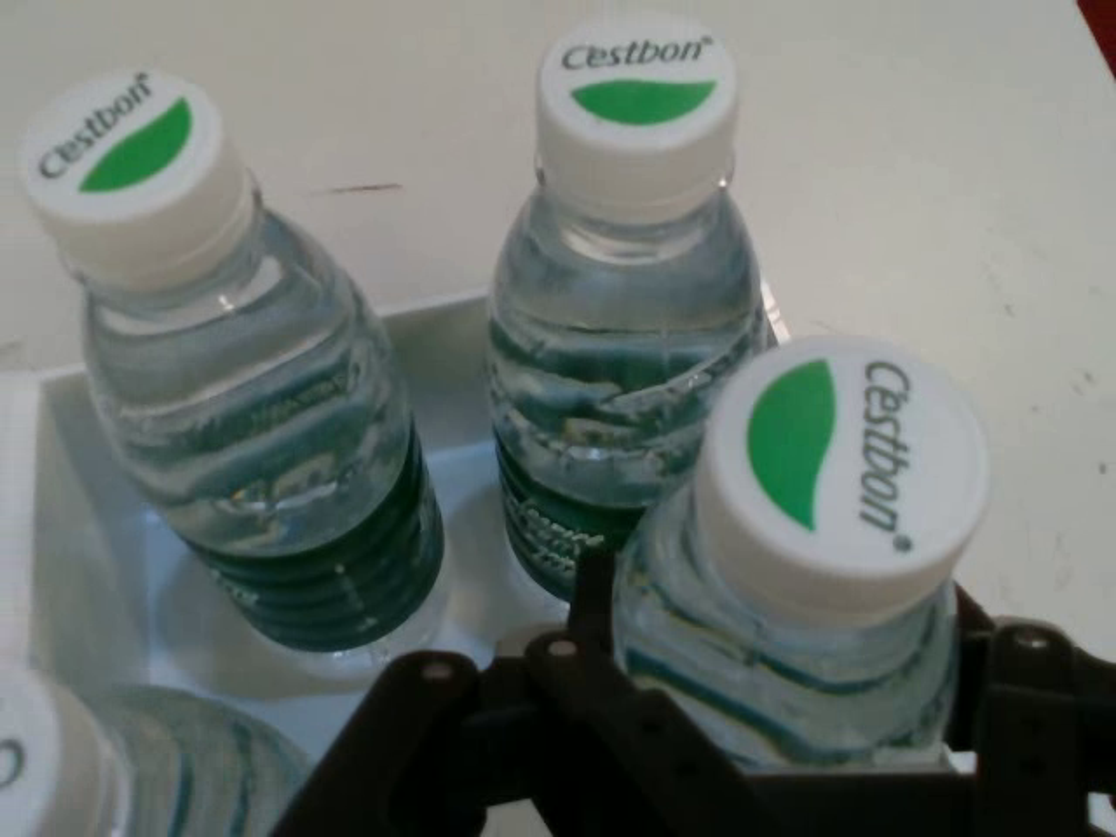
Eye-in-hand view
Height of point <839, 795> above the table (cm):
19
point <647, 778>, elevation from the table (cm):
20
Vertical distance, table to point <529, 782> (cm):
17
